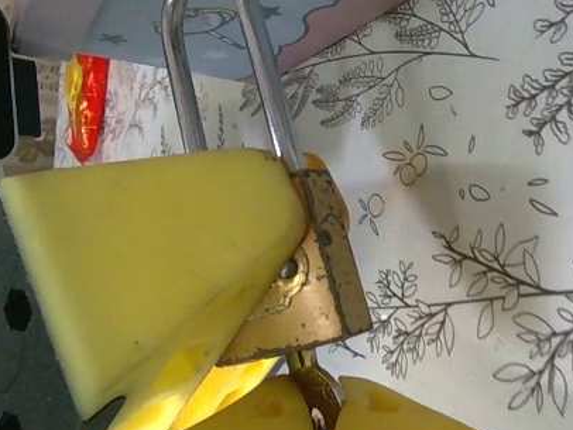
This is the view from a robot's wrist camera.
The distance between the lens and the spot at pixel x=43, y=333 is 7.3 centimetres.
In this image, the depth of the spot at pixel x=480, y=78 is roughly 10.3 centimetres.
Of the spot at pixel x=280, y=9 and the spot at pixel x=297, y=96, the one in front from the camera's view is the spot at pixel x=280, y=9.
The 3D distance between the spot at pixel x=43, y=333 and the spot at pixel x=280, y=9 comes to 8.9 centimetres.
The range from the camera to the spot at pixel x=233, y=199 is 8.0 centimetres.
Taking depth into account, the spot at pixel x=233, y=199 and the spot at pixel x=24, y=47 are 9.6 centimetres apart.
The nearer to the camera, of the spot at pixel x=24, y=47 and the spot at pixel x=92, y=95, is the spot at pixel x=24, y=47.
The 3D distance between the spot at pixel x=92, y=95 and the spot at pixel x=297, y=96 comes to 27.0 centimetres.
